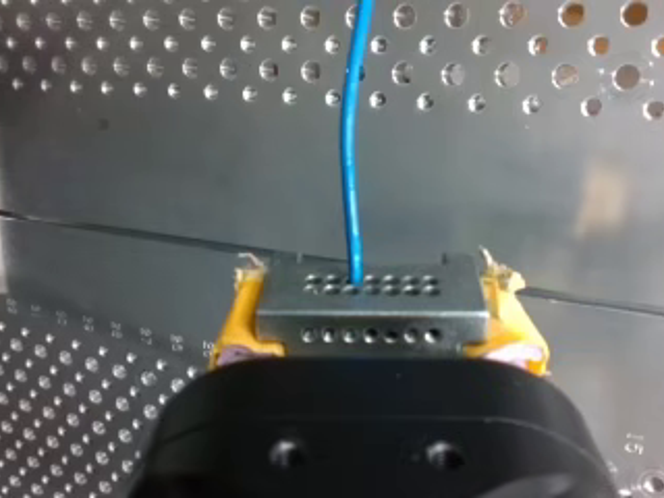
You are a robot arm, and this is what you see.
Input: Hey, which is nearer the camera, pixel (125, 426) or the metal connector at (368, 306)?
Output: metal connector at (368, 306)
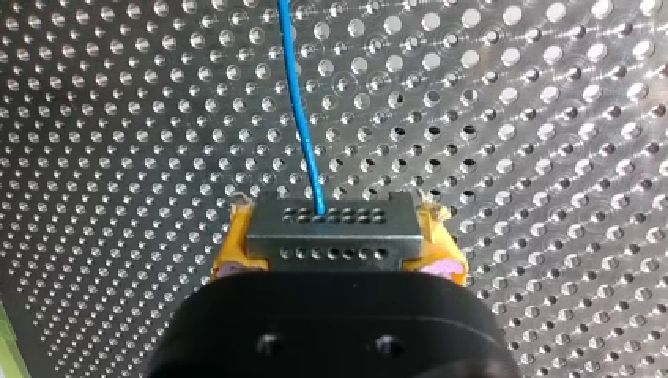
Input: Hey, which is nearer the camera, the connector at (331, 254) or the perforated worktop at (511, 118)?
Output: connector
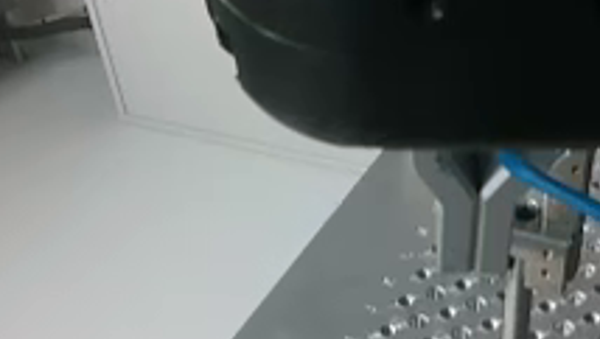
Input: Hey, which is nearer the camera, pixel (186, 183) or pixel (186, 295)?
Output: pixel (186, 295)
